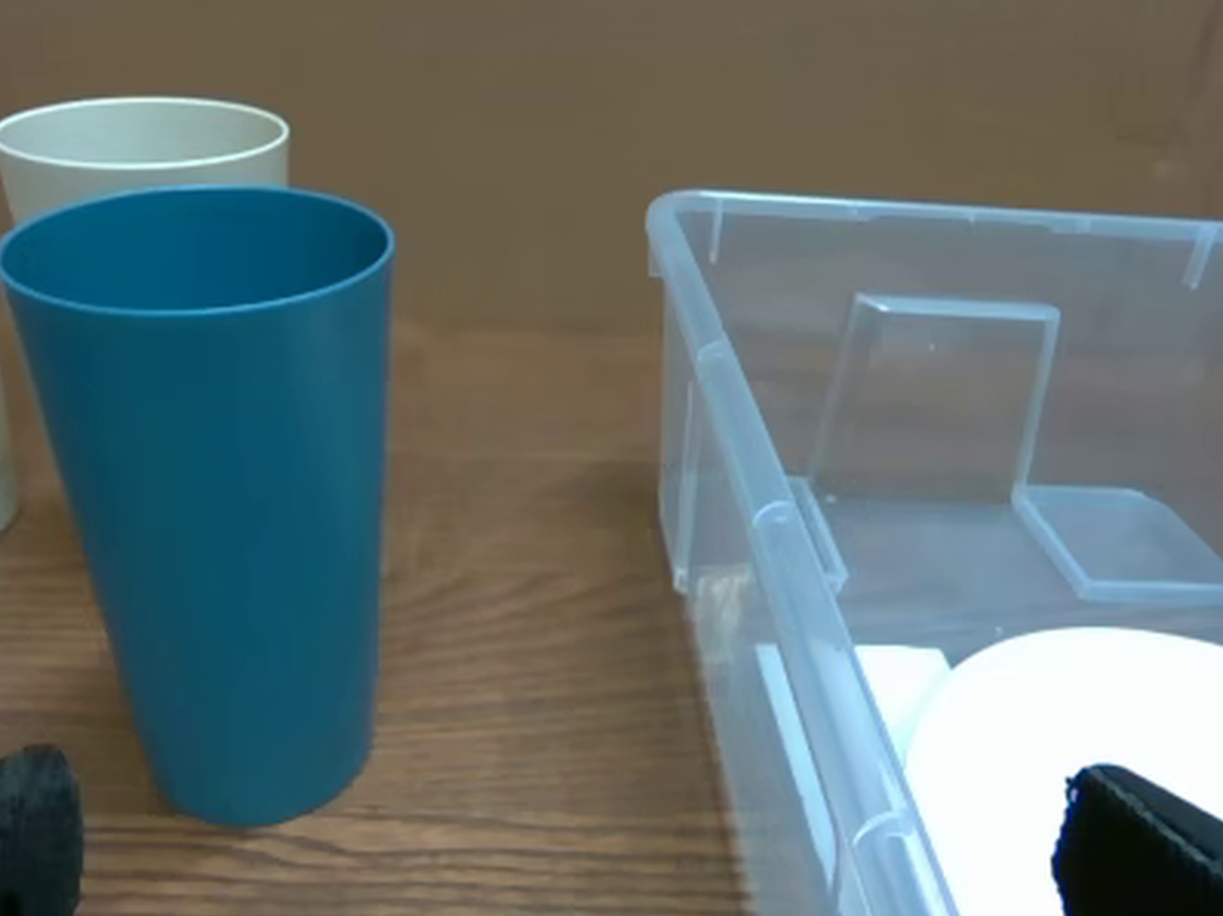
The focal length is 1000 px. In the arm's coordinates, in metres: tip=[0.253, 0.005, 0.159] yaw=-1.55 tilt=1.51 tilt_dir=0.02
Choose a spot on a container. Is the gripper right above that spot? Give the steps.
Container: pixel (1037, 422)
Where the gripper would land: below the picture
Error right in the picture ≈ 0.222 m
Error up in the picture ≈ 0.338 m
Picture right, in the arm's axes = (cos(yaw), sin(yaw)) = (cos(-1.55), sin(-1.55)) = (0.021, -1.000)
Picture up, in the arm's axes = (-sin(yaw), cos(yaw)) = (1.000, 0.021)
Move = error right · picture right + error up · picture up = 0.222 · (0.021, -1.000) + 0.338 · (1.000, 0.021) = (0.343, -0.215) m
Target = tip + move = (0.253, 0.005) + (0.343, -0.215) = (0.596, -0.210) m
Length of the move = √(0.343² + (-0.215)²) = 0.405 m
Lined up (within 0.02 m)? 0.405 ≥ 0.02, so no
